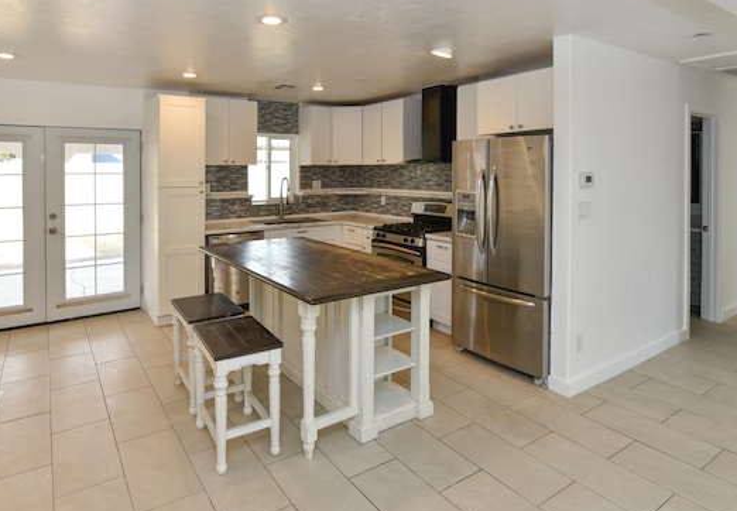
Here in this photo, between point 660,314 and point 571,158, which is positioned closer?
point 571,158

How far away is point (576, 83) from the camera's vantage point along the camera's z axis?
11.4ft

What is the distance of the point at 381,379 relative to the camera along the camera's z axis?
351cm

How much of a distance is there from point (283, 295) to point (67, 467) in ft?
5.32

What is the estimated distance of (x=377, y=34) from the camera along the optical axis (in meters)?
3.41

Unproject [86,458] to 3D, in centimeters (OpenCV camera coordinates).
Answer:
(-153, 110, 272)

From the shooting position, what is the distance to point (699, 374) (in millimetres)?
3953

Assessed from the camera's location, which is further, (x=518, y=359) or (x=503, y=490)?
(x=518, y=359)

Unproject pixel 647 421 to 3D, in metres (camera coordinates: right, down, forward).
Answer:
(1.73, 1.03, 3.21)

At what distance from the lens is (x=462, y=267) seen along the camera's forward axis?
4264 mm

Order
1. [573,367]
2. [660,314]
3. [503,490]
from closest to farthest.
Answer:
1. [503,490]
2. [573,367]
3. [660,314]

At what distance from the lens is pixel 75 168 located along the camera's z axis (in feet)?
16.8

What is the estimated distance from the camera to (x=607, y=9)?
2.89 metres

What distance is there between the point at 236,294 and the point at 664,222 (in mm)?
4152

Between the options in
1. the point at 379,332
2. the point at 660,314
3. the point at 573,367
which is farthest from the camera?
the point at 660,314

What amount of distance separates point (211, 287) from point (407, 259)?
2093 millimetres

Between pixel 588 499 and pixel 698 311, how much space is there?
4107 millimetres

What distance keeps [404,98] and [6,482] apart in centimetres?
494

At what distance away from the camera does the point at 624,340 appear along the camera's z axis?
406 cm

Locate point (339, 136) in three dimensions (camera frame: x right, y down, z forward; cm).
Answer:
(-37, -150, 649)

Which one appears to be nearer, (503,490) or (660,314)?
(503,490)

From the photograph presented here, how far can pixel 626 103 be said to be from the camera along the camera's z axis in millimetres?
3857

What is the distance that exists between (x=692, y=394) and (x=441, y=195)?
3171 mm
